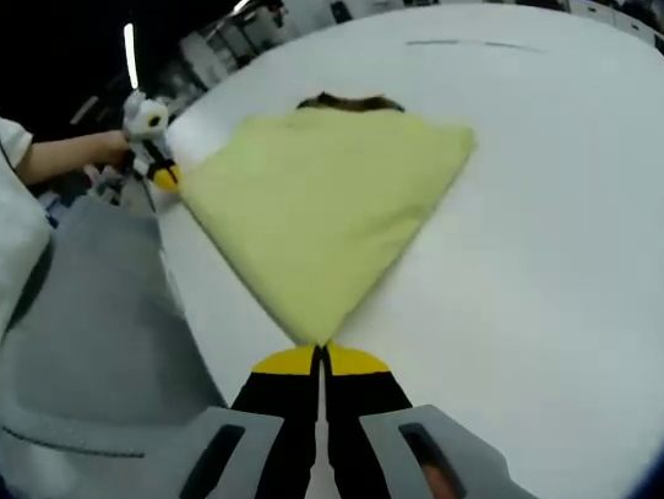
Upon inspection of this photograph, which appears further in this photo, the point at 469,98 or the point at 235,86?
the point at 235,86

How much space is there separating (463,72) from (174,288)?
0.428 m

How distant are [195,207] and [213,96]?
121.5 centimetres

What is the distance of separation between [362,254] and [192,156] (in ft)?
1.690

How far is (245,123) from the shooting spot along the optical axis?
1.234 ft

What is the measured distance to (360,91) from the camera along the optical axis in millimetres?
314

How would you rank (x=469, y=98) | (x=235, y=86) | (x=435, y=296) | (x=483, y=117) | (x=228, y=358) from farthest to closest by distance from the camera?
(x=235, y=86) > (x=469, y=98) > (x=483, y=117) > (x=228, y=358) > (x=435, y=296)

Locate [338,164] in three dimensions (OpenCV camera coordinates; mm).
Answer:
(6, -74, 222)

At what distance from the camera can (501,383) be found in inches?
3.50

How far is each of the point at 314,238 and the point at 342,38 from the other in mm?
854

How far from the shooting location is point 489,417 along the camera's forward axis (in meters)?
0.083

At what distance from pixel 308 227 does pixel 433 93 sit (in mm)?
210

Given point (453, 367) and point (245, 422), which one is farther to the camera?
point (453, 367)

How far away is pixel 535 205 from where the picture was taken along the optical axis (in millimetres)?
125

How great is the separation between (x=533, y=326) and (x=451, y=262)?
59mm

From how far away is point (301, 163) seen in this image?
0.805 feet

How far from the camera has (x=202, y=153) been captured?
1.541 feet

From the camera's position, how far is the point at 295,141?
274 millimetres

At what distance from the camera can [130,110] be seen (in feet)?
0.932

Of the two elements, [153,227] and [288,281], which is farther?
[153,227]

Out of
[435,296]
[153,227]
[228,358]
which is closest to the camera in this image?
[435,296]

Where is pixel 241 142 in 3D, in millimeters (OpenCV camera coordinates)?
(-129, -152, 335)

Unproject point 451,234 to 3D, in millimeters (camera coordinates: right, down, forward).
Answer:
(71, -8, 144)
